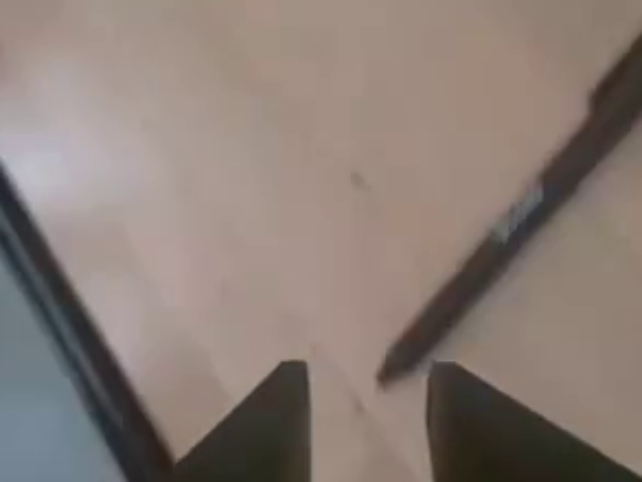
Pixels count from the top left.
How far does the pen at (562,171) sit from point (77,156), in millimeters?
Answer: 206 millimeters
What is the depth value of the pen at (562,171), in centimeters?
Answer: 19.2 centimeters
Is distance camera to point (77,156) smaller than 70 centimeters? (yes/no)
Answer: yes
